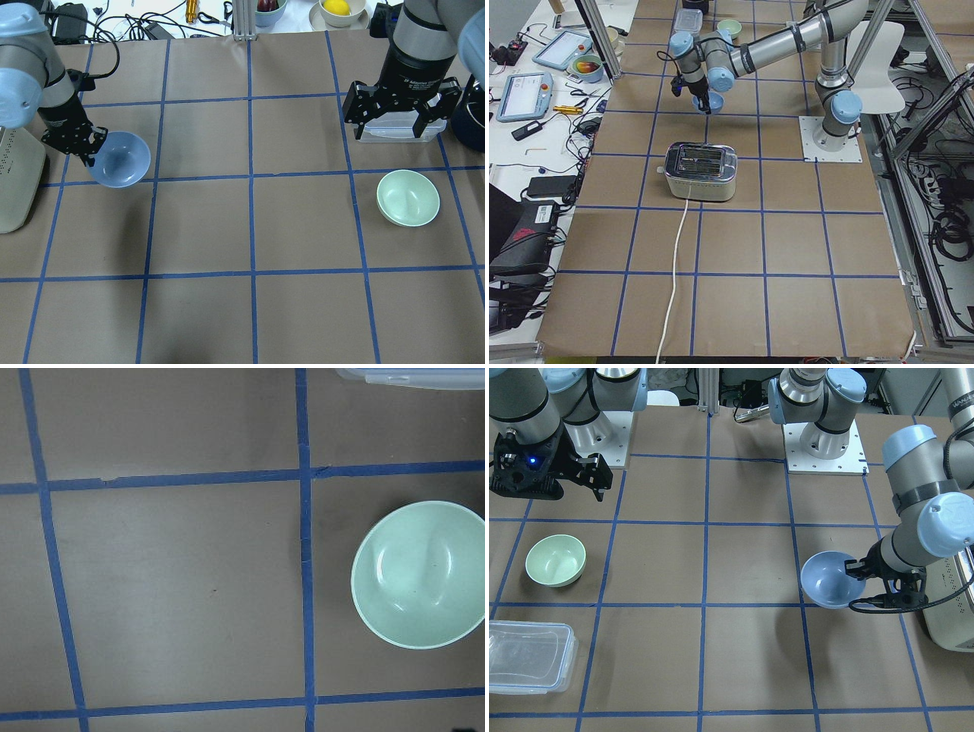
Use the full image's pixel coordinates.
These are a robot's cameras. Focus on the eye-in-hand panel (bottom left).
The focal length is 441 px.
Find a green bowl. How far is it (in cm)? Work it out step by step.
Location: (425, 573)
Opposite edges: (426, 500), (426, 649)
Size in pixels = 649 - 500 = 149 px
Physical size: about 13.4 cm
Depth = focal length * physical size / size in pixels = 441 * 13.4 / 149 = 39.7 cm
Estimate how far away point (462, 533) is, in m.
0.41
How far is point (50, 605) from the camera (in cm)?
43.9
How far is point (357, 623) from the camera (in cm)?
45.5
